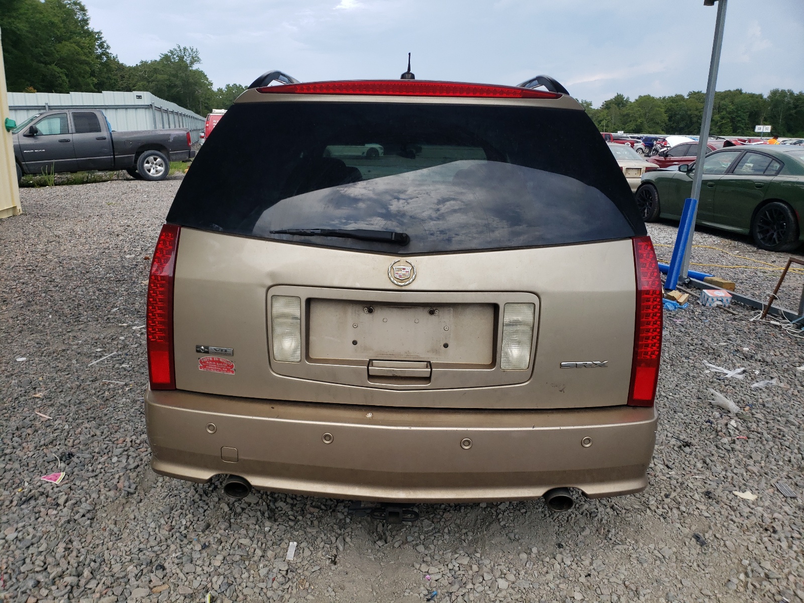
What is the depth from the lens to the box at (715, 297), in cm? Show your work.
Edge pixels: (700, 297), (731, 298)
True size parallel to the image plane ≈ 30.8 cm
Apparent size = √((731 - 700)² + (298 - 297)²) = 31 px
Focal length ≈ 600 px
Distance from the camera = focal length · true size / apparent size = 600 · 30.8 / 31 = 596.1 cm
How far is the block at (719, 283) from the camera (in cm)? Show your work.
Edge pixels: (703, 278), (735, 288)
True size parallel to the image plane ≈ 35.1 cm
Apparent size = √((735 - 703)² + (288 - 278)²) = 34 px
Distance from the camera = focal length · true size / apparent size = 600 · 35.1 / 34 = 619.4 cm
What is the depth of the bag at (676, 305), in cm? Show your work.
Edge pixels: (663, 301), (689, 305)
True size parallel to the image plane ≈ 24.7 cm
Apparent size = √((689 - 663)² + (305 - 301)²) = 26 px
Distance from the camera = focal length · true size / apparent size = 600 · 24.7 / 26 = 570.0 cm
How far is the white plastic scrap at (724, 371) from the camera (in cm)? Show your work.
Edge pixels: (703, 363), (745, 371)
True size parallel to the image plane ≈ 29.0 cm
Apparent size = √((745 - 703)² + (371 - 363)²) = 43 px
Distance from the camera = focal length · true size / apparent size = 600 · 29.0 / 43 = 404.7 cm
